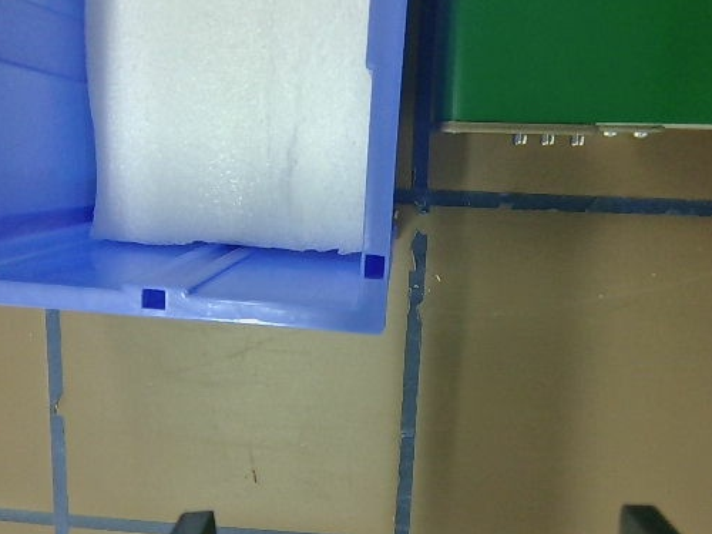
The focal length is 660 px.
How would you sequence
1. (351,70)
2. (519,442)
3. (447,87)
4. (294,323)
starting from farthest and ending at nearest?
1. (519,442)
2. (351,70)
3. (447,87)
4. (294,323)

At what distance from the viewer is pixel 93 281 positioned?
318 millimetres

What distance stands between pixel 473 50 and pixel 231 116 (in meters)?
0.145

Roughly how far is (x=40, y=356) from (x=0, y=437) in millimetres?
68

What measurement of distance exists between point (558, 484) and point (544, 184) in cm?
19.5

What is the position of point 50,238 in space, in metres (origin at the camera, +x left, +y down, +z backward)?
(0.170, -0.016, -0.370)

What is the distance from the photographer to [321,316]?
0.295 metres

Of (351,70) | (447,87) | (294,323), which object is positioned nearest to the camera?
(294,323)

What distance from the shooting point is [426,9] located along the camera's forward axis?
37.9 cm

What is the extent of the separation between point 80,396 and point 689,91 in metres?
0.406

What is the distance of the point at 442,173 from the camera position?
1.297ft

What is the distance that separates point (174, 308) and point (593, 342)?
255 millimetres

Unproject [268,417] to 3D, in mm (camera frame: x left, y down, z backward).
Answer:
(58, 99, -432)

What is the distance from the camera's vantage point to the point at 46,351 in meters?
0.436

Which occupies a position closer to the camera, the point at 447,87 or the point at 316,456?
the point at 447,87

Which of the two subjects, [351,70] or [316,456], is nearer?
[351,70]

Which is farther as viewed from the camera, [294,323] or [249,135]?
[249,135]

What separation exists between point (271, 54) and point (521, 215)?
0.175 meters

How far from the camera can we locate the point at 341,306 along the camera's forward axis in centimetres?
29.7

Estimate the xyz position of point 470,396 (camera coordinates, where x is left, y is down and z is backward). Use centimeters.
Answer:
(-7.3, 8.3, -41.9)

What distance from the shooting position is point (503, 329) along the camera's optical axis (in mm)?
409

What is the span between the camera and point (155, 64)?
388 millimetres

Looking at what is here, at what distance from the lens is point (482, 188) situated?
39.5 centimetres
